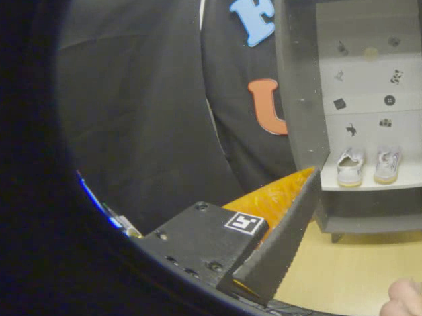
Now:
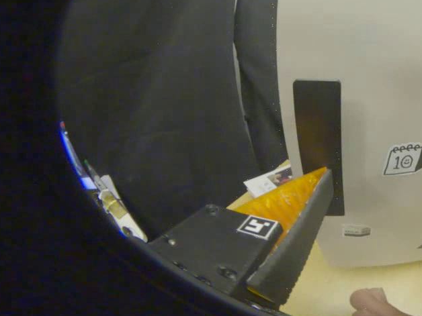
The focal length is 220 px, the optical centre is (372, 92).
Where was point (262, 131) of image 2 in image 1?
[242, 167]
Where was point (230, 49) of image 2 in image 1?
[203, 99]
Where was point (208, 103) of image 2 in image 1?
[193, 148]
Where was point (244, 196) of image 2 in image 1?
hidden
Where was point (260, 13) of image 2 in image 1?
[224, 66]
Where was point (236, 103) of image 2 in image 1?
[216, 146]
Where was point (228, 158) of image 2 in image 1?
[218, 194]
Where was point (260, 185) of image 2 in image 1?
hidden
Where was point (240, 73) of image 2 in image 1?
[214, 119]
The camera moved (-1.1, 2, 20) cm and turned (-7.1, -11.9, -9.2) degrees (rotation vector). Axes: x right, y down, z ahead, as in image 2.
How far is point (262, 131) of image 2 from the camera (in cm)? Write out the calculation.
Match in image 1: (242, 167)
Lens distortion: too large to triangulate
Estimated depth ≈ 92.2 cm
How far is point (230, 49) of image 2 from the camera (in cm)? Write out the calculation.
Match in image 1: (203, 99)
Lens distortion: too large to triangulate
Estimated depth ≈ 81.0 cm
